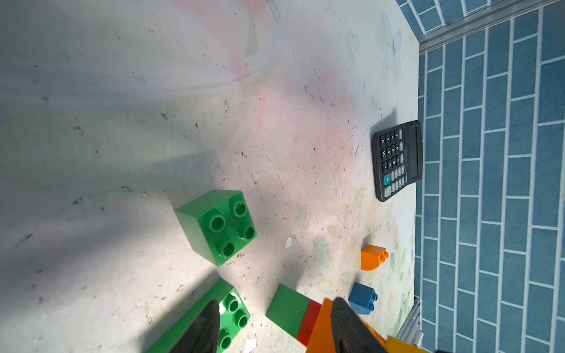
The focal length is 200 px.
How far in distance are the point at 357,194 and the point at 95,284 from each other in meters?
0.313

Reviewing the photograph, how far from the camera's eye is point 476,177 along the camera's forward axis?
524mm

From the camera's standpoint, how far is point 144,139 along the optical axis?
11.9 cm

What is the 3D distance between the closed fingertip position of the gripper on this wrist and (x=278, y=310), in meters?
0.105

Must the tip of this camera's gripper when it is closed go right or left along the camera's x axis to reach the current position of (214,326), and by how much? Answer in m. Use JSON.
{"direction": "left", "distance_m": 0.025}

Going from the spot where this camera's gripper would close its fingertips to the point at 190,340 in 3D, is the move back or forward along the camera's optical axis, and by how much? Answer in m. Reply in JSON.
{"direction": "back", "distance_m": 0.027}

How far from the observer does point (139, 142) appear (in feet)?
0.387

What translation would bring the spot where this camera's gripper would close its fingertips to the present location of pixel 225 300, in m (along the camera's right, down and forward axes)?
(-0.036, 0.022, 0.043)

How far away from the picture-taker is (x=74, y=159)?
10.0cm

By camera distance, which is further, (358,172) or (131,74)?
(358,172)

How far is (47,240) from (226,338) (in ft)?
0.374

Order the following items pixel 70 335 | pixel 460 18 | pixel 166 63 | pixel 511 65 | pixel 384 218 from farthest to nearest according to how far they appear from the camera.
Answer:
pixel 460 18
pixel 511 65
pixel 384 218
pixel 166 63
pixel 70 335

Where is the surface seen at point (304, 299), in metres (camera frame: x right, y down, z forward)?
(0.026, 0.092, 0.177)

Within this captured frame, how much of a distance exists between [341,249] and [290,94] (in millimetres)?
207

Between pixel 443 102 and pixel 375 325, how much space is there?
59.1cm

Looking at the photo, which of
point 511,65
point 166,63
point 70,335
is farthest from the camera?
point 511,65

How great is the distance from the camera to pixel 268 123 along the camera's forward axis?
18.6 centimetres

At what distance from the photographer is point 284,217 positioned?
204mm

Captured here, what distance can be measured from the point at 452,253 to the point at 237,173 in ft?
2.290

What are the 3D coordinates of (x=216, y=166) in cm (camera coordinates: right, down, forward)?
(-4.5, -1.6, 15.2)

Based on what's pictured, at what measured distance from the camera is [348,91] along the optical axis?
28.7 cm

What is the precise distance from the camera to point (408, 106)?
49.7 centimetres

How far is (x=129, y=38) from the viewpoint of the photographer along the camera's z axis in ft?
0.372

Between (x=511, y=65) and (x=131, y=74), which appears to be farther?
(x=511, y=65)

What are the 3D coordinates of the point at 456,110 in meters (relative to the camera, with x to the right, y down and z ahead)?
(0.502, -0.206, 0.549)

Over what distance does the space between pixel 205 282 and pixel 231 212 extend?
66 millimetres

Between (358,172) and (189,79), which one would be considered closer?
(189,79)
